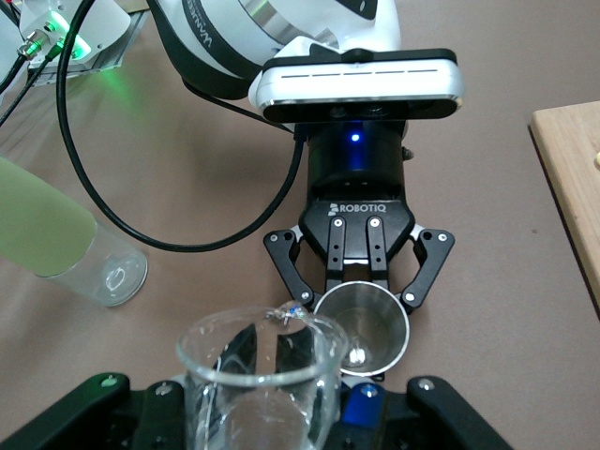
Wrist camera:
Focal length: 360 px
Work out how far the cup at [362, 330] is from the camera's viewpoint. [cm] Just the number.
21.8
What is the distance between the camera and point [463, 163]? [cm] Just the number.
37.1
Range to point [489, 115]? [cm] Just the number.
39.3
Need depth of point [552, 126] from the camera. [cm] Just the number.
34.5
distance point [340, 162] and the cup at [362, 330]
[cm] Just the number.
10.8
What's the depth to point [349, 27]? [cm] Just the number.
27.2
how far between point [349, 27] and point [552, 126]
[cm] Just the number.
22.4
